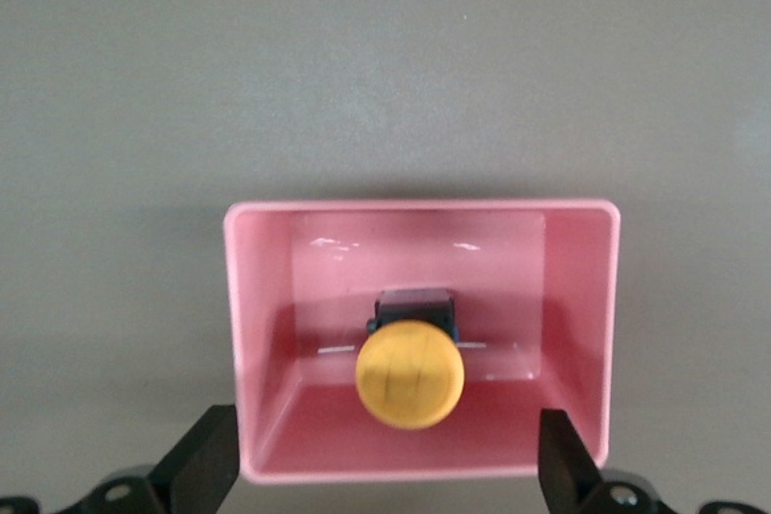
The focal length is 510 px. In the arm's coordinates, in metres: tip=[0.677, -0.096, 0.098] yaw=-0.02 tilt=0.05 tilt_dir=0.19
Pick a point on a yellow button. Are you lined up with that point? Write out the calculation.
Yellow button: pixel (411, 372)
Spot straight below the gripper: (393, 402)
Error right in the image ≈ 0.007 m
Error up in the image ≈ 0.010 m
Image right, in the arm's axes = (cos(yaw), sin(yaw)) = (cos(-0.02), sin(-0.02)) = (1.000, -0.020)
Image up, in the arm's axes = (-sin(yaw), cos(yaw)) = (0.020, 1.000)
Move = error right · image right + error up · image up = 0.007 · (1.000, -0.020) + 0.010 · (0.020, 1.000) = (0.007, 0.010) m
Goal = tip + move = (0.677, -0.096) + (0.007, 0.010) = (0.684, -0.086) m
Length of the move = √(0.007² + 0.010²) = 0.012 m
Lined up (within 0.02 m)? 0.012 < 0.02, so yes
